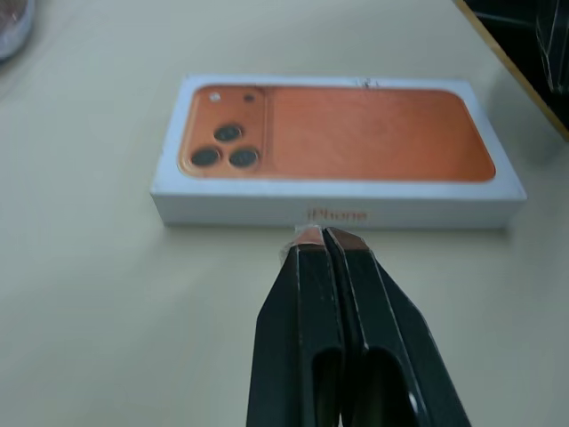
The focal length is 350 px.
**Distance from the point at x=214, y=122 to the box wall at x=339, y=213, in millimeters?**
That's roughly 78 millimeters.

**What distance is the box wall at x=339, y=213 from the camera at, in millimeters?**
Around 162 millimeters.

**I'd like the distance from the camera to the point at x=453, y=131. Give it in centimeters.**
The point at x=453, y=131 sits about 18.2 centimeters away.

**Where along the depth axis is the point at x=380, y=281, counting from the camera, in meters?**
Somewhere near 0.068 meters.

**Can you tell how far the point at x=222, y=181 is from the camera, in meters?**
Roughly 0.157 meters from the viewpoint.

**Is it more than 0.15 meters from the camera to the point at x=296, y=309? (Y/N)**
N.

